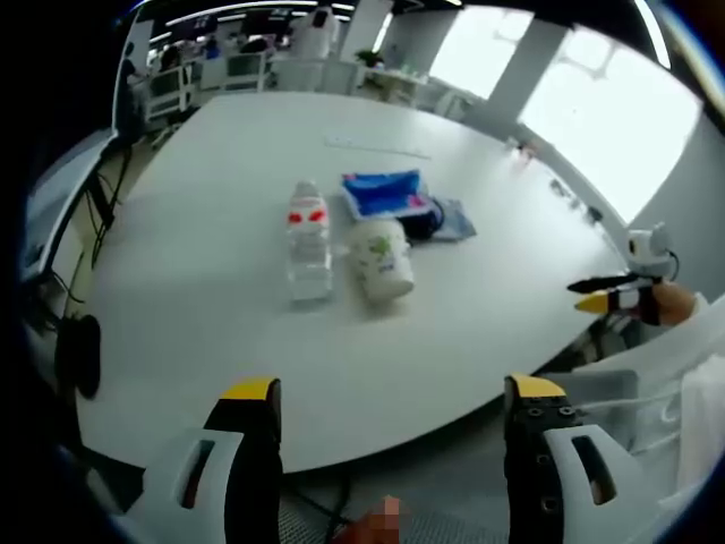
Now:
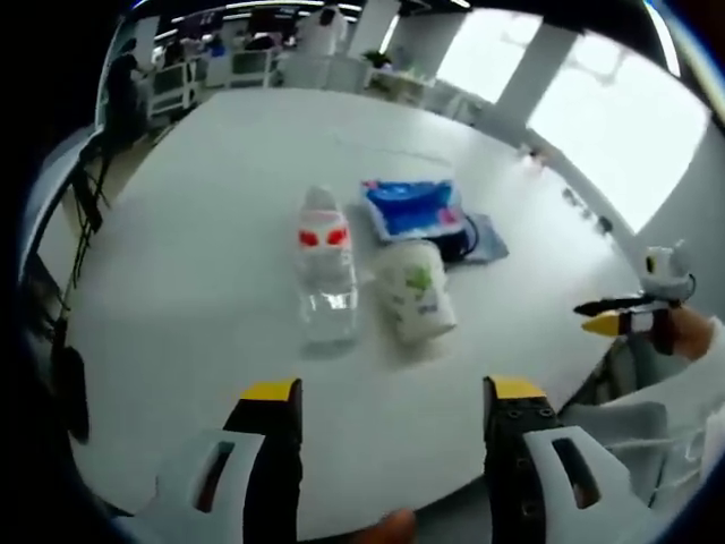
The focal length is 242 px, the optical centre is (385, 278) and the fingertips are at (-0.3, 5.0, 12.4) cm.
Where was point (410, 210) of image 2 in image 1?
[382, 196]
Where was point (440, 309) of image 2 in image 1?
[397, 268]
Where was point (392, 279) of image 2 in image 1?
[359, 248]
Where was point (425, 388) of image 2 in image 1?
[390, 338]
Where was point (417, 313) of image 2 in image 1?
[377, 272]
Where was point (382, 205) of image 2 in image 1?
[356, 192]
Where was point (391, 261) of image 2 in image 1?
[360, 235]
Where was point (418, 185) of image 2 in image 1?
[391, 175]
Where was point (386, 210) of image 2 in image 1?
[360, 196]
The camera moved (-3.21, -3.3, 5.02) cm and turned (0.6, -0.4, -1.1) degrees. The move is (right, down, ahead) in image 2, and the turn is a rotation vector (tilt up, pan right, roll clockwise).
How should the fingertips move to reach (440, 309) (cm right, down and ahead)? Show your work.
In image 1: (397, 268)
Lens distortion: small
Without the rotation = (397, 268) rotated by (-0.6, 0.4, 1.1) degrees = (399, 271)
Disparity in x = 399 − 440 = -41 px
Pixels from centre = 399 − 385 = 14 px
Depth = (focal length × move right − pixels from centre × move ahead) ÷ disparity = (242 × (-3.21) − 14 × 5.02) ÷ (-41) = (-776.82 − 70.28) ÷ (-41) = -847.1 ÷ (-41) = 20.7 cm
Right of the camera = (x − centre x) × depth ÷ focal length = (440 − 385) × 20.7 ÷ 242 = 4.7 cm
Down from the camera = (y − centre y) × depth ÷ focal length = (309 − 278) × 20.7 ÷ 242 = 2.7 cm
From the fingertips = (right, down, depth) − fingertips = (4.7, 2.7, 20.7) − (-0.3, 5.0, 12.4) = (5.0, -2.3, 8.3) cm
If I closed now, would that point be between the fingertips? no
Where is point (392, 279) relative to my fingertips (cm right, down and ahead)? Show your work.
In image 1: (359, 248)
Lens distortion: small
Without the rotation = (359, 248) rotated by (-0.6, 0.4, 1.1) degrees = (361, 250)
Disparity in x = 361 − 392 = -31 px
Pixels from centre = 361 − 385 = -24 px
Depth = (focal length × move right − pixels from centre × move ahead) ÷ disparity = (242 × (-3.21) − (-24) × 5.02) ÷ (-31) = (-776.82 − (-120.48)) ÷ (-31) = -656.34 ÷ (-31) = 21.2 cm
Right of the camera = (x − centre x) × depth ÷ focal length = (392 − 385) × 21.2 ÷ 242 = 0.6 cm
Down from the camera = (y − centre y) × depth ÷ focal length = (279 − 278) × 21.2 ÷ 242 = 0.1 cm
From the fingertips = (right, down, depth) − fingertips = (0.6, 0.1, 21.2) − (-0.3, 5.0, 12.4) = (0.9, -4.9, 8.8) cm
If I closed now, would that point be between the fingertips? no
